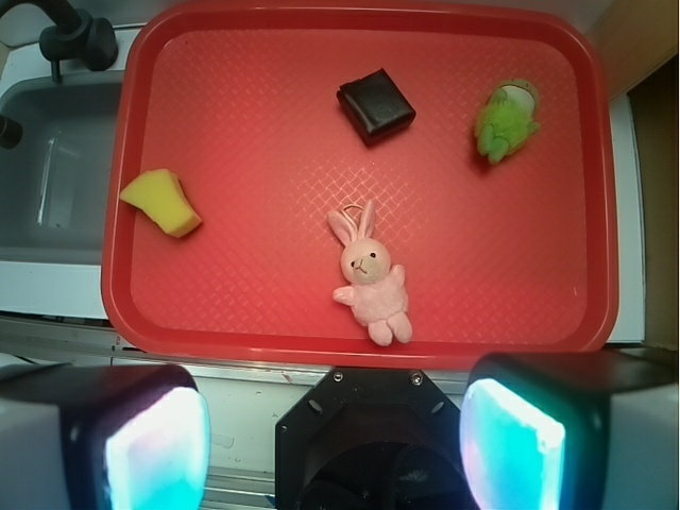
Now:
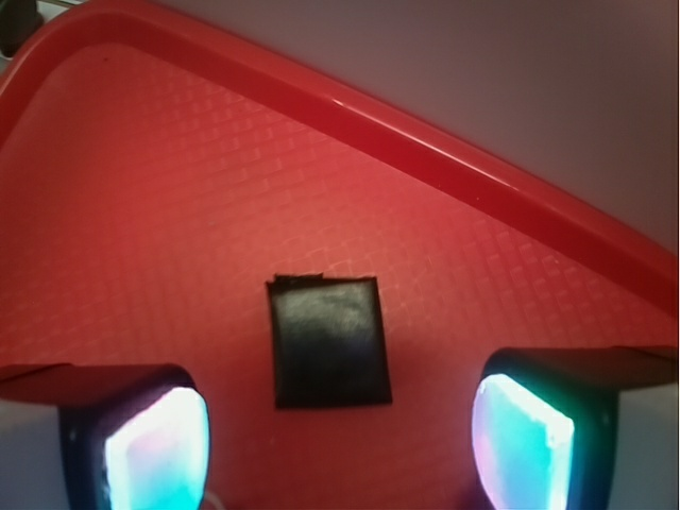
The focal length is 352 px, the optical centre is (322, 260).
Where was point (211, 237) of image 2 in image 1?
[291, 99]
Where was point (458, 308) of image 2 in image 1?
[425, 79]
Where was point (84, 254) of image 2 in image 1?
[231, 136]
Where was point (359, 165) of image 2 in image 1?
[346, 36]
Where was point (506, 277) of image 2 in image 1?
[441, 56]
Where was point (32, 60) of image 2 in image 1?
[143, 58]
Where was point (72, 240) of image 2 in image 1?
[221, 133]
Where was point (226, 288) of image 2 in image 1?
[311, 118]
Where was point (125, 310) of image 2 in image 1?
[266, 151]
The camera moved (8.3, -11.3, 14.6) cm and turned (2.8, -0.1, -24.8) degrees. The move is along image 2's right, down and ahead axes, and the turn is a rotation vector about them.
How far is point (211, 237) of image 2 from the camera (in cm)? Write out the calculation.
Same point in image 1: (291, 99)
Lens distortion: small
Without the rotation = (291, 99) rotated by (-2.8, 0.1, 24.8) degrees = (358, 121)
Disparity in x = 358 - 211 = 147 px
Pixels from centre = 358 - 322 = 36 px
Depth = (focal length * move right - pixels from centre * move ahead) / disparity = (352 * 8.3 - 36 * 14.6) / 147 = (2921.6 - 525.6) / 147 = 2396 / 147 = 16.3 cm
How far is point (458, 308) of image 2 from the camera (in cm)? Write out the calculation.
Same point in image 1: (425, 79)
Lens distortion: small
Without the rotation = (425, 79) rotated by (-2.8, 0.1, 24.8) degrees = (485, 158)
Disparity in y = 158 - 308 = -150 px
Pixels from centre = 158 - 260 = -102 px
Depth = (focal length * move down - pixels from centre * move ahead) / disparity = (352 * (-11.3) - (-102) * 14.6) / (-150) = (-3977.6 - (-1489.2)) / (-150) = -2488.4 / (-150) = 16.6 cm
